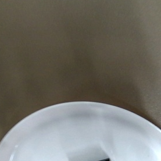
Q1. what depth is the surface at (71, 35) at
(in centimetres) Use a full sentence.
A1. The depth of the surface at (71, 35) is 19 centimetres.

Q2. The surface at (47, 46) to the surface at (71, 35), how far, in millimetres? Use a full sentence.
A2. The actual distance between the surface at (47, 46) and the surface at (71, 35) is close to 23 millimetres.

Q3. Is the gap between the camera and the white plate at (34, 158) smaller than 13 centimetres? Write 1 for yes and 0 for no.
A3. 0

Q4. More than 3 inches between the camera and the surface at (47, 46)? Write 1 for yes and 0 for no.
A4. 1

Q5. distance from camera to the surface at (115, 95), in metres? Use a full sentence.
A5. From where the picture was taken, the surface at (115, 95) is about 0.19 metres away.

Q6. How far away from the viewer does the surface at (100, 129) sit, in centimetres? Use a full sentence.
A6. The estimated depth of the surface at (100, 129) from the camera is 19 centimetres.

